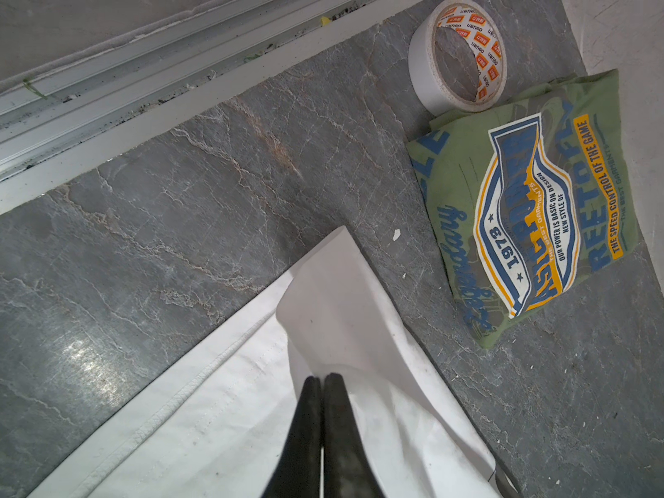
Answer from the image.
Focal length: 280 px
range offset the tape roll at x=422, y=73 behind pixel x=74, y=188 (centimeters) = 7.4
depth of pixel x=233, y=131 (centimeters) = 19.0
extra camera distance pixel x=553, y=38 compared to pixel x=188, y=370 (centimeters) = 13.3
